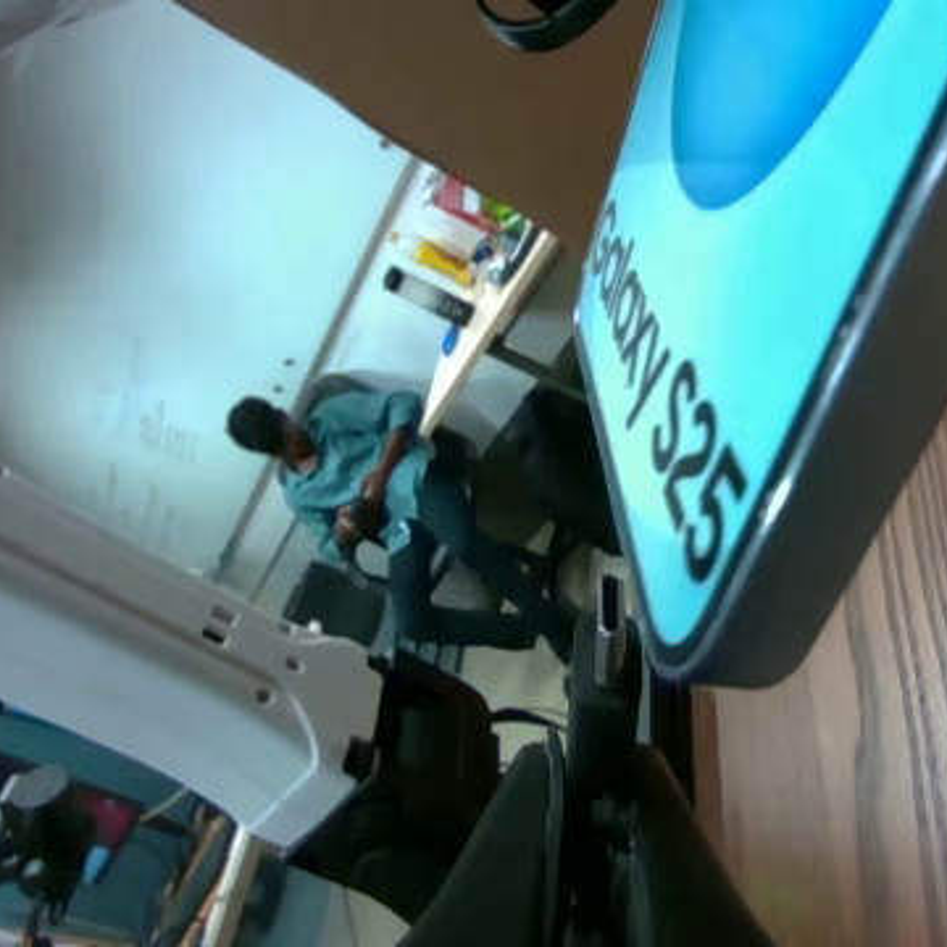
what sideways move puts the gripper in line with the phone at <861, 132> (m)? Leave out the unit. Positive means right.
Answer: 0.015
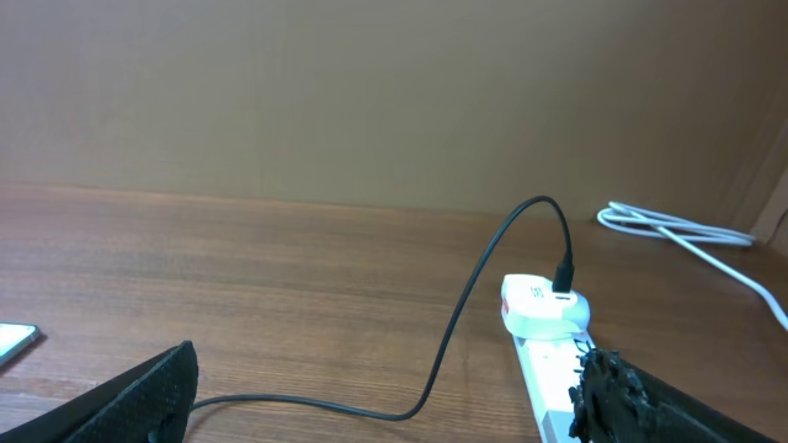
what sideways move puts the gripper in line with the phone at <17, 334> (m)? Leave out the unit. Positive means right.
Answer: -0.316
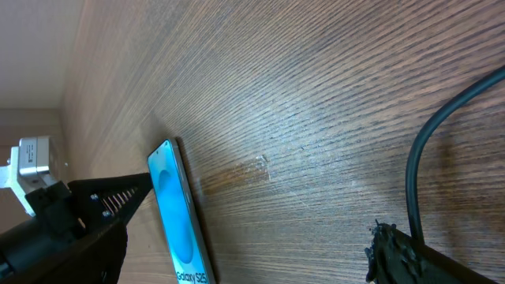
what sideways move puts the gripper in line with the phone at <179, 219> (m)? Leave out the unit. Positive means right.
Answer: -0.068
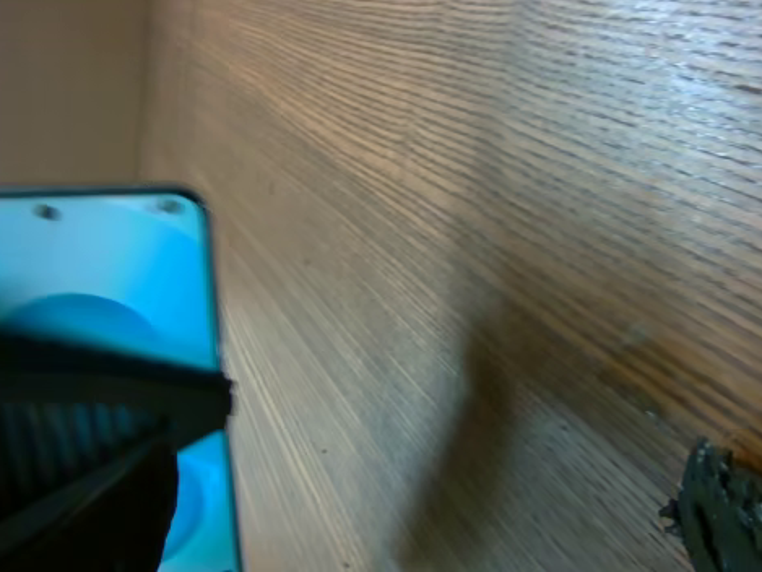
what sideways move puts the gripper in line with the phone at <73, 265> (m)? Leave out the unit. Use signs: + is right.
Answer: -0.084
